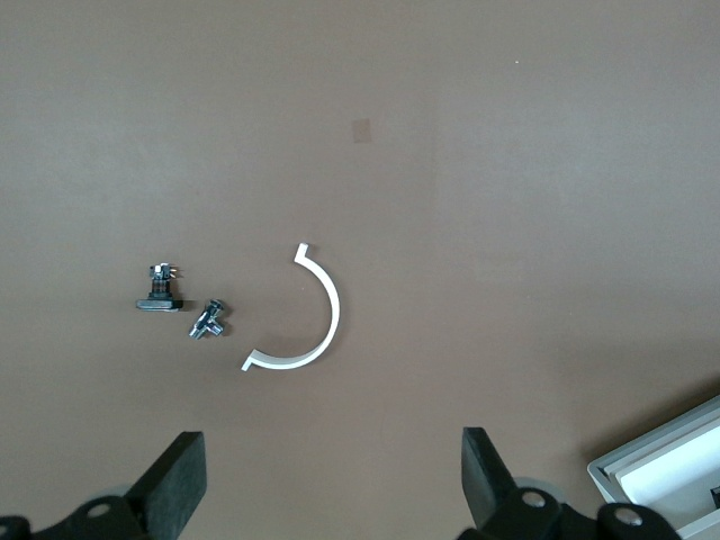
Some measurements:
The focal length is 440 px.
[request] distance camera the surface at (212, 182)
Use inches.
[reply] 23.0
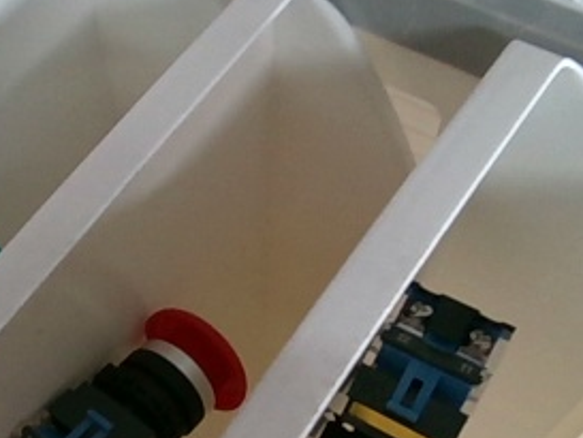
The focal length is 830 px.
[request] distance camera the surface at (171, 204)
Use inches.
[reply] 8.3
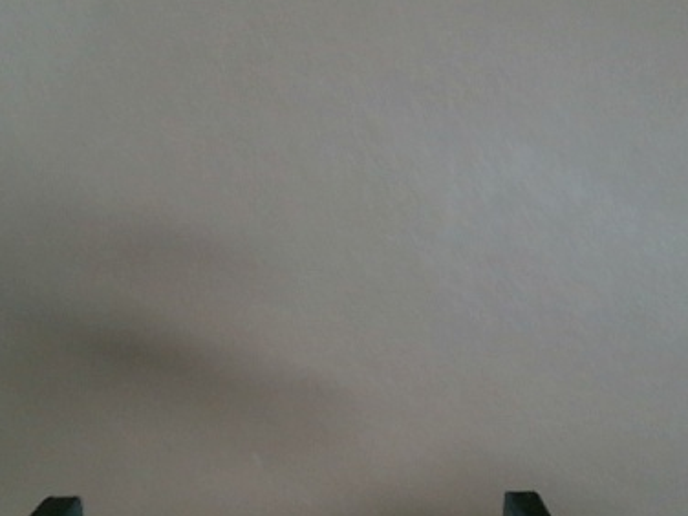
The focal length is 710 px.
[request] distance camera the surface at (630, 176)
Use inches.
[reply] 12.9
